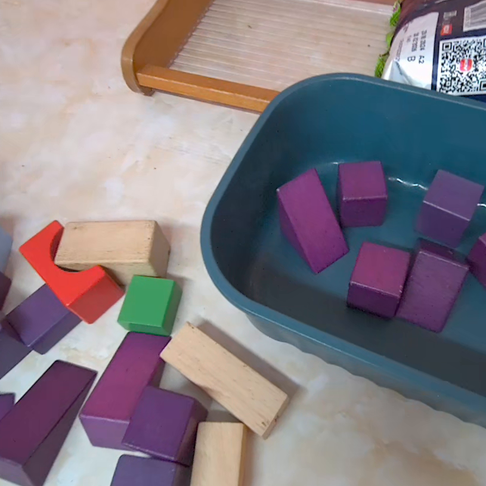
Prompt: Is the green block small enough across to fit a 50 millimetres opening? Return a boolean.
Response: true

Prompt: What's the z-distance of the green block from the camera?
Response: 247 millimetres, roughly.

